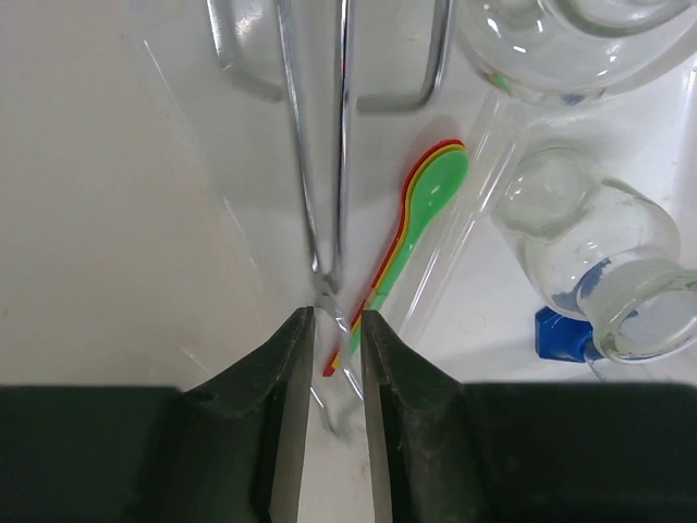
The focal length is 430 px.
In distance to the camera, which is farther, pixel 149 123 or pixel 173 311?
pixel 173 311

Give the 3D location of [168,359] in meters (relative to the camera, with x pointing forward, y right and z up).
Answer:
(0.235, -0.096, -0.051)

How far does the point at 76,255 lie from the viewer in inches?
7.55

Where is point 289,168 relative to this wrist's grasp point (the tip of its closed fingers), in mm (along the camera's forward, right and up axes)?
(24, -19, 57)

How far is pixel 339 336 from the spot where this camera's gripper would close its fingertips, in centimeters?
8.1

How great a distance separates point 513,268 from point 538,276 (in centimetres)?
6.3

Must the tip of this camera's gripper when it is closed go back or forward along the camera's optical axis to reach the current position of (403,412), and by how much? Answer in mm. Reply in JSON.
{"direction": "back", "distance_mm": 92}

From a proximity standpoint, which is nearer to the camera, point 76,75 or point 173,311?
point 76,75

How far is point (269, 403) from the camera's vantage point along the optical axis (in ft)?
0.226

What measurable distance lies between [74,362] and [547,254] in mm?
241

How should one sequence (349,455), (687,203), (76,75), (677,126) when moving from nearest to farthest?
(76,75) → (677,126) → (687,203) → (349,455)

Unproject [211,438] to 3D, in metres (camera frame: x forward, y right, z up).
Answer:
(0.048, -0.015, -0.019)

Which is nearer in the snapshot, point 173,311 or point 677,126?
point 677,126

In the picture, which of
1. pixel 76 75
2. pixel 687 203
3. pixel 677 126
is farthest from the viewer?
pixel 687 203

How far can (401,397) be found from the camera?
0.071 m

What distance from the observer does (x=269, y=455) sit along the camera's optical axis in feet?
0.220

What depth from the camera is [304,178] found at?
0.176 m

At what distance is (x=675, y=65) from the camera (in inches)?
6.20

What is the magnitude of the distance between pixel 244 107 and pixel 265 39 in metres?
0.025

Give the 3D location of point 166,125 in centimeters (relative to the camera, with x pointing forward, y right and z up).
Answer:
(16.0, -6.6, 5.3)

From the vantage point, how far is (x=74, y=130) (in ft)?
0.520

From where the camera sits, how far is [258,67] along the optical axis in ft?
0.491

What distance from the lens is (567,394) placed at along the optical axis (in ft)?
0.113

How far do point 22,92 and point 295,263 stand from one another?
121mm

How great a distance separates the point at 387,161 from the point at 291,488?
125 mm

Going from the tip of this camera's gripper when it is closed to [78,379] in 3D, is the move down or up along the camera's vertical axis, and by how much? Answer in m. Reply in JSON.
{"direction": "down", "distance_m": 0.047}

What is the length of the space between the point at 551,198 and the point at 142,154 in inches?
6.76
